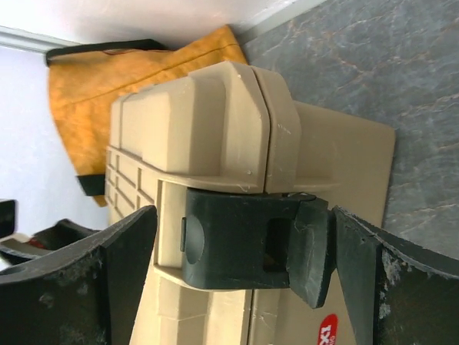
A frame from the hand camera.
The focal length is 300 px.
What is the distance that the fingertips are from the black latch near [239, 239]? Approximately 1.4 cm
